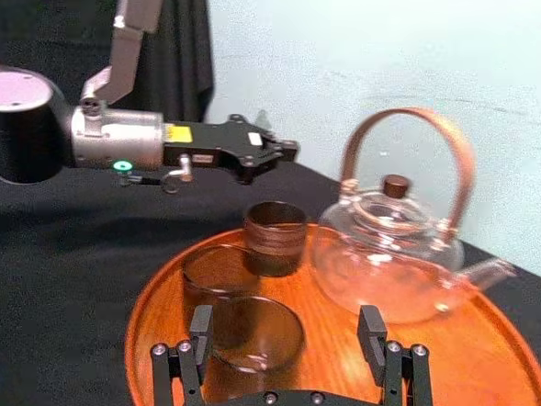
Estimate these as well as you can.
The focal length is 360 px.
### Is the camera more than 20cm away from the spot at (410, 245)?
Yep

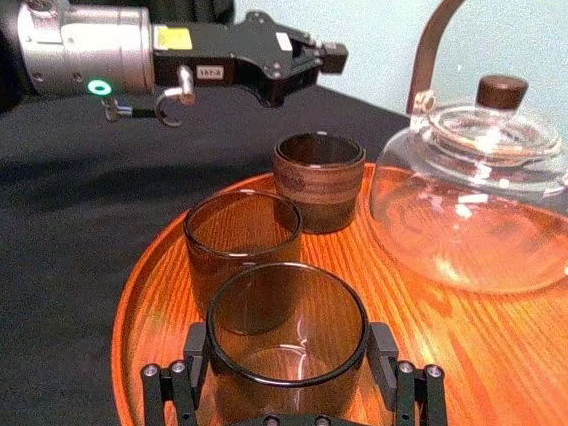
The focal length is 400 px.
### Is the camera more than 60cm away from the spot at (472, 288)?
Nope

